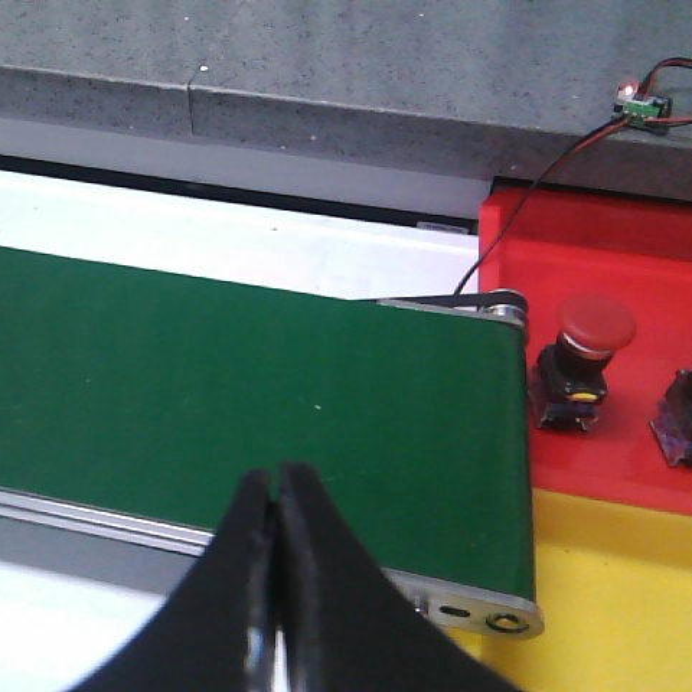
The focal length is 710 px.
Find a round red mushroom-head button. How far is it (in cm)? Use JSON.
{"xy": [597, 323], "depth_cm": 36.0}
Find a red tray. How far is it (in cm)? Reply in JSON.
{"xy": [655, 255], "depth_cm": 51.1}
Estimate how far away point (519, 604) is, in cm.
27.1
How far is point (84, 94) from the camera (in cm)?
51.5
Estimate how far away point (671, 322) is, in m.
0.469
